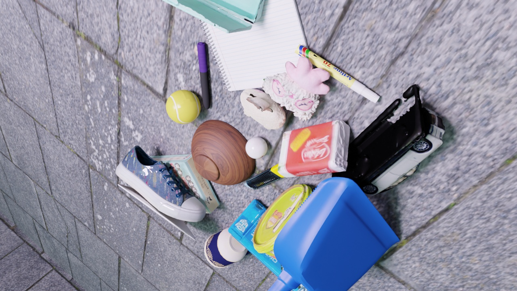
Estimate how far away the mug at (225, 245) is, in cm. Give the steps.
Edges: (210, 235), (235, 262)
Actual size across the view ≈ 8.8 cm
Apparent size = √((235 − 210)² + (262 − 235)²) = 37 px
Focal length ≈ 370 px
Distance = focal length × actual size ÷ apparent size = 370 × 8.8 ÷ 37 = 88.0 cm
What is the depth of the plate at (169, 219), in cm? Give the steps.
Edges: (117, 183), (195, 239)
Actual size across the view ≈ 23.0 cm
Apparent size = √((195 − 117)² + (239 − 183)²) = 96 px
Distance = focal length × actual size ÷ apparent size = 370 × 23.0 ÷ 96 = 88.6 cm
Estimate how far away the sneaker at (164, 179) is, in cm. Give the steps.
Edges: (125, 156), (201, 220)
Actual size across the view ≈ 22.1 cm
Apparent size = √((201 − 125)² + (220 − 156)²) = 99 px
Distance = focal length × actual size ÷ apparent size = 370 × 22.1 ÷ 99 = 82.6 cm
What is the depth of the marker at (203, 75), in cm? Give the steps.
Edges: (201, 41), (206, 109)
Actual size across the view ≈ 12.3 cm
Apparent size = √((206 − 201)² + (109 − 41)²) = 68 px
Distance = focal length × actual size ÷ apparent size = 370 × 12.3 ÷ 68 = 66.9 cm
